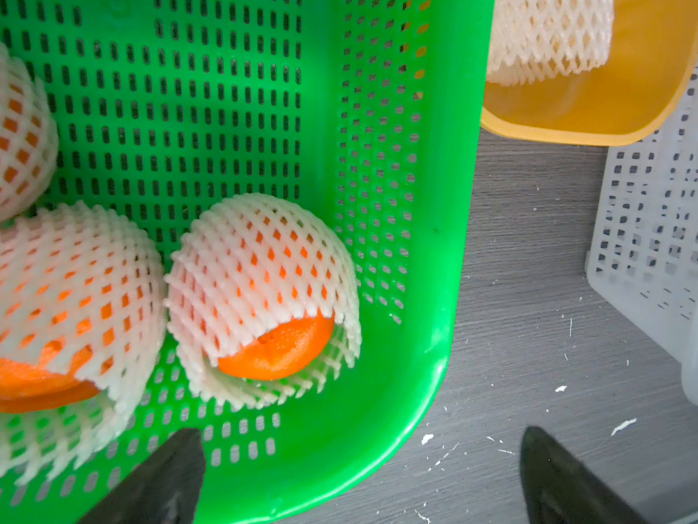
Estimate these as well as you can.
The scene depth at the spot at <641, 195> is 23.5 centimetres.
The range from the camera to the spot at <498, 187> is 25.0 centimetres.
From the viewpoint of this photo, the spot at <528, 476> is 9.2 centimetres away.
